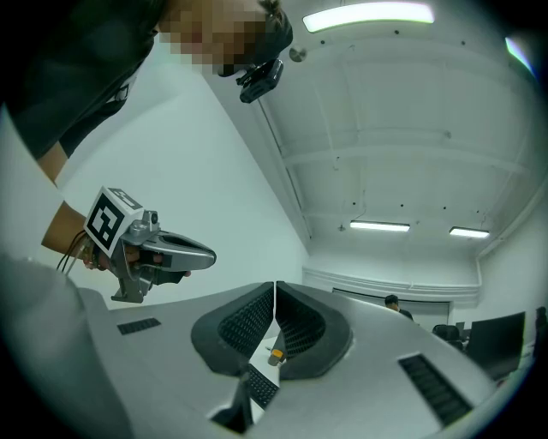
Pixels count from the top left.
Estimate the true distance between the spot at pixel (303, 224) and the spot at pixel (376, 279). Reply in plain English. Estimated: 8.0 ft.
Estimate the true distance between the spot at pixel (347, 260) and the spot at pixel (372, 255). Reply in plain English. Estimated: 2.4 ft.
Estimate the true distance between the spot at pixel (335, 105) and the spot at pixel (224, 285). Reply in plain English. Estimated: 9.3 ft.
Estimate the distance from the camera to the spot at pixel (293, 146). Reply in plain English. The camera is 7.7 ft from the spot at pixel (293, 146).
